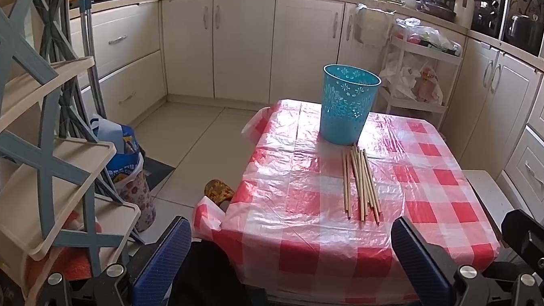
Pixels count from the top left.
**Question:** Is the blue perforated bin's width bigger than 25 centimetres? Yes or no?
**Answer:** No

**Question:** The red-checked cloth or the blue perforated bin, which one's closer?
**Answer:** The red-checked cloth

